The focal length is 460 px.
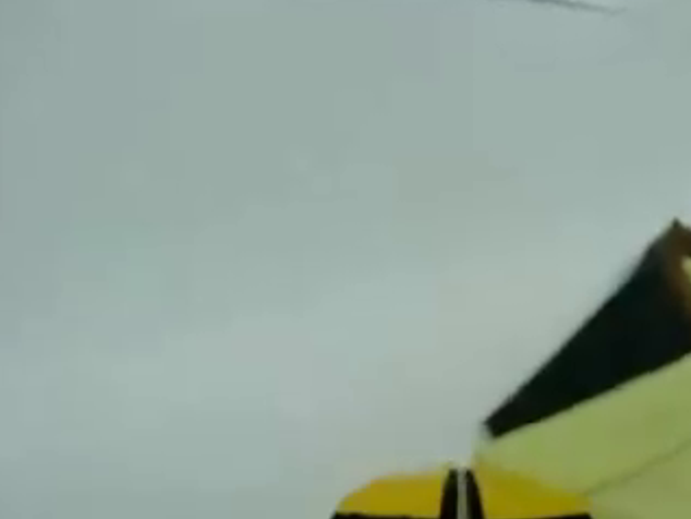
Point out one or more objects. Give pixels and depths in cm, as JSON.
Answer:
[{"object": "wide white table", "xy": [179, 243], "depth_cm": 17.7}, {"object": "dark panel", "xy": [607, 349], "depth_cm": 15.4}]

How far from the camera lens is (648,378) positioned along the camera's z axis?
143mm

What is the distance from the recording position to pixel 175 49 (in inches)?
9.46

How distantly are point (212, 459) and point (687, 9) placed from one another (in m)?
0.594

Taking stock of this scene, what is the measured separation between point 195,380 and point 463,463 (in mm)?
95

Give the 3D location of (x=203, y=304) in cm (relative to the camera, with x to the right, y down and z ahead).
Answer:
(-5.3, 1.6, 16.5)

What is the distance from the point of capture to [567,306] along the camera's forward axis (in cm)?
17.0

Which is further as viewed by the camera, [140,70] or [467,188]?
[140,70]

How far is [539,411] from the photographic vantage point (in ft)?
0.476

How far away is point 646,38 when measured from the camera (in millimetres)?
299

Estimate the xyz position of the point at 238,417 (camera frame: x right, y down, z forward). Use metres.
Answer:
(-0.037, 0.051, 0.146)

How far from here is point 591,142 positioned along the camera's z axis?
0.220m

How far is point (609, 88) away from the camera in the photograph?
0.819ft

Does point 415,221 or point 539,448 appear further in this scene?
point 415,221

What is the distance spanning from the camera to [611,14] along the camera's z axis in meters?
0.312

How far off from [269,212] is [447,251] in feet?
0.242

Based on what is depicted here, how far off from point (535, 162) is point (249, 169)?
5.29 inches

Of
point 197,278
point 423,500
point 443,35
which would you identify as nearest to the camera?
point 423,500
